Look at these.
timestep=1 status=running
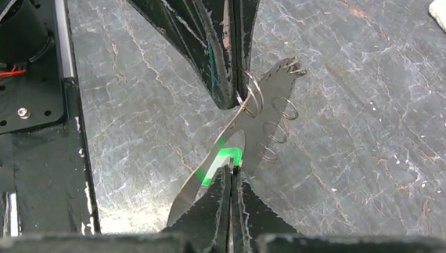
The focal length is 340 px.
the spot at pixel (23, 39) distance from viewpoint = 327 millimeters
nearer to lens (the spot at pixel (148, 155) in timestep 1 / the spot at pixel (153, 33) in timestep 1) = the spot at pixel (148, 155) in timestep 1
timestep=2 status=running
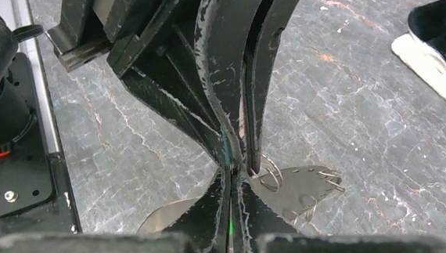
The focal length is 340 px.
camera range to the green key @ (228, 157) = 153 millimeters
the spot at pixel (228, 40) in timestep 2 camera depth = 96 millimeters
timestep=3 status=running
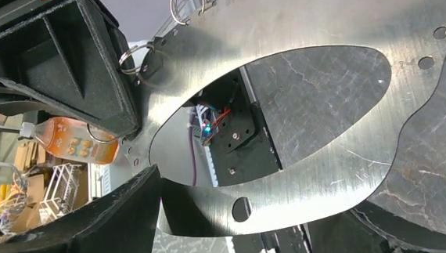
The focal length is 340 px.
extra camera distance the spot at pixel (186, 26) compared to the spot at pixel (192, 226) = 49 millimeters
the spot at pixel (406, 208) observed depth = 322 millimeters
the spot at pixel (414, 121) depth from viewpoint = 335 millimeters
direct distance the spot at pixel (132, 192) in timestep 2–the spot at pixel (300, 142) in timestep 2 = 183 millimeters
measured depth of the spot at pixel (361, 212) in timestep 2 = 329 millimeters
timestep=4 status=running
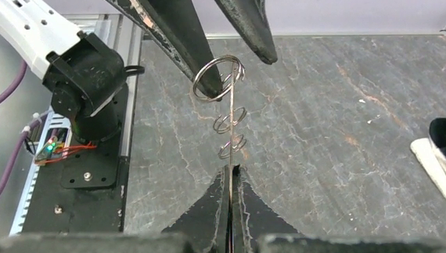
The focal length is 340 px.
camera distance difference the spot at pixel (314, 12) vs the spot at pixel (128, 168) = 270 millimeters
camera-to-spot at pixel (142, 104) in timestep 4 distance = 550 millimeters
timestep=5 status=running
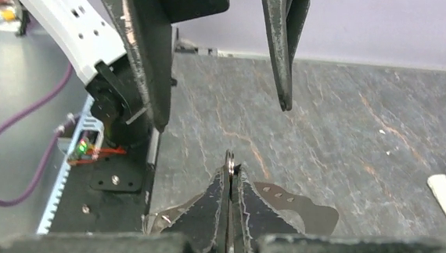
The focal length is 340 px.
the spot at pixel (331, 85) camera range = 656 millimeters
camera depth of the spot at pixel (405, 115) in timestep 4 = 555 millimeters
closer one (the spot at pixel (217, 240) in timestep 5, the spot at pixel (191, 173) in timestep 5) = the spot at pixel (217, 240) in timestep 5
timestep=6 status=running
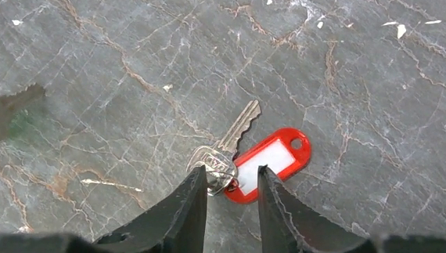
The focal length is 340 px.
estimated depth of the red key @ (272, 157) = 167 millimeters
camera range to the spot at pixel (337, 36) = 180 millimeters
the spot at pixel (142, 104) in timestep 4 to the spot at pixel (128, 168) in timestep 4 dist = 122 millimeters
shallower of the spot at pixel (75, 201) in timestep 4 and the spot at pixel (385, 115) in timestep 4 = the spot at pixel (75, 201) in timestep 4
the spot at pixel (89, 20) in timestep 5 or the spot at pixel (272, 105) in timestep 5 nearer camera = the spot at pixel (89, 20) in timestep 5
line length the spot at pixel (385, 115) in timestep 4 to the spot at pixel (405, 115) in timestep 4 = 35 millimeters
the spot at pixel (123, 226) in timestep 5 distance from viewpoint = 433 millimeters
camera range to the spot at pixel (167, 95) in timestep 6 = 184 millimeters
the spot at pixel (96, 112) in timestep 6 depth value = 187 millimeters
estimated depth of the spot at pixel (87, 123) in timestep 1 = 336 millimeters
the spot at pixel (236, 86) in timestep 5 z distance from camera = 633 millimeters
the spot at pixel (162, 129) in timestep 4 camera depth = 518 millimeters
